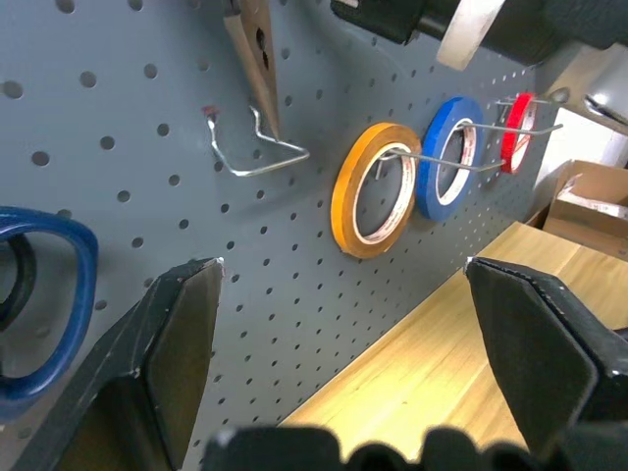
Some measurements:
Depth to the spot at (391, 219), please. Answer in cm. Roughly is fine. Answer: roughly 33 cm
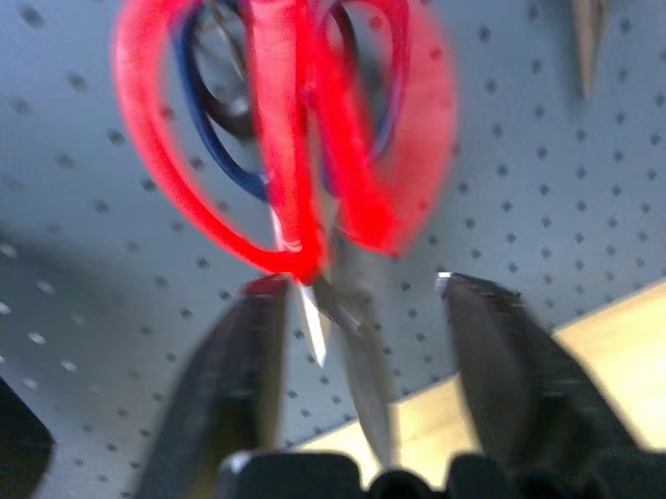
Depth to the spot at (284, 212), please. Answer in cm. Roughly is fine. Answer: roughly 13 cm
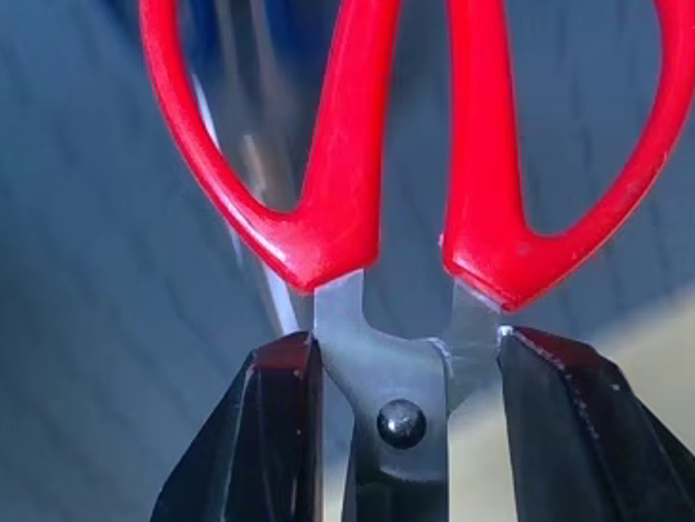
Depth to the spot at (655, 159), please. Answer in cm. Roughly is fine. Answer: roughly 11 cm
